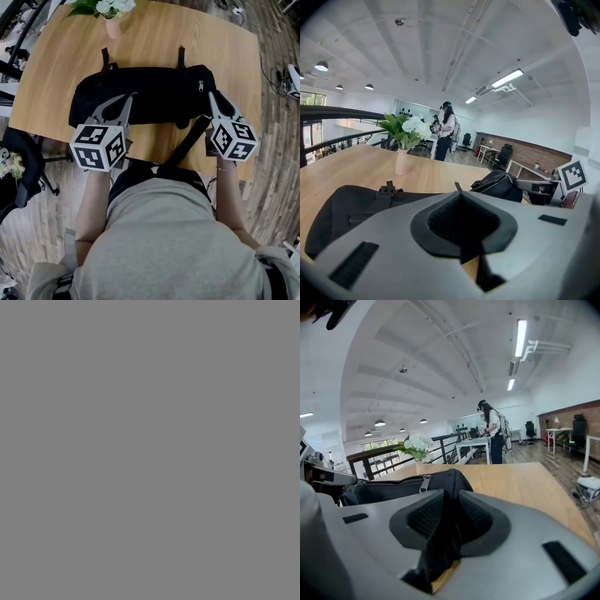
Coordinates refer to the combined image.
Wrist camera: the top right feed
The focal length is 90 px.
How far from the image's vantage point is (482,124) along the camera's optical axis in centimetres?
503.1

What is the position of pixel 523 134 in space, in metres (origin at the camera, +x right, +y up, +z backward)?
(2.604, 0.550, -2.483)

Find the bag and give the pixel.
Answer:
(347, 205)

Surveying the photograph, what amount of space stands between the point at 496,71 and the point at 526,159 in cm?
316.3

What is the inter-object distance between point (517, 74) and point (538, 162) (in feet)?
8.343

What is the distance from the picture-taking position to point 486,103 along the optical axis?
4.561 metres

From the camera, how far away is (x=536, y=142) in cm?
203.0

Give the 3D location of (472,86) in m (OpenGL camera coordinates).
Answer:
(1.040, 3.068, -3.643)

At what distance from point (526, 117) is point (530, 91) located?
0.950 m

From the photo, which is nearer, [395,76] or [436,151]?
[436,151]

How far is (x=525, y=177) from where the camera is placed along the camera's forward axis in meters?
2.215

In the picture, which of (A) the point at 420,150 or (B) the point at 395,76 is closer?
(A) the point at 420,150

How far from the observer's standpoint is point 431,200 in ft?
0.271

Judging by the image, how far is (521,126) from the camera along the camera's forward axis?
101.69 inches

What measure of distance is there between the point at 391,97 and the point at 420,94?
1.769 metres

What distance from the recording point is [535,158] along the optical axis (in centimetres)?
204.0

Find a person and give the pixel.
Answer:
(445, 137)

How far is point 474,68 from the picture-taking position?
2.363 m

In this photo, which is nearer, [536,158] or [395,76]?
[536,158]
